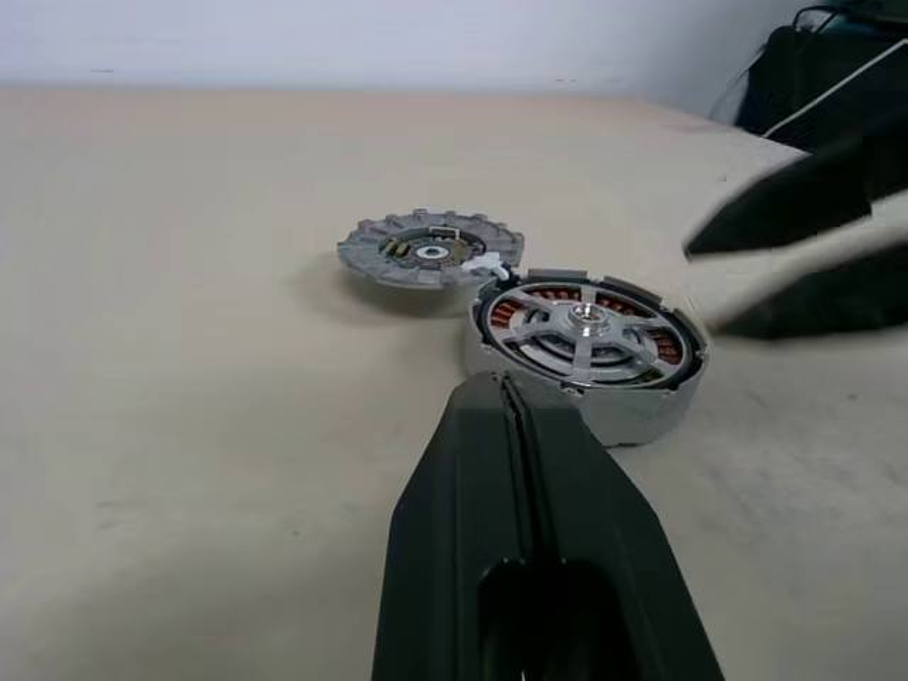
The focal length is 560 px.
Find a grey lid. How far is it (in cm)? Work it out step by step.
Position in the image: (417, 248)
Endpoints: (338, 248), (522, 248)
Span in the image = 522 - 338 = 184 px
Real span ~ 8.8 cm
Distance from the camera = focal length * real span / span in the image = 560 * 8.8 / 184 = 26.8 cm
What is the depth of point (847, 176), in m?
0.155
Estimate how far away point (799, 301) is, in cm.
14.9
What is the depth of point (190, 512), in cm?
16.1
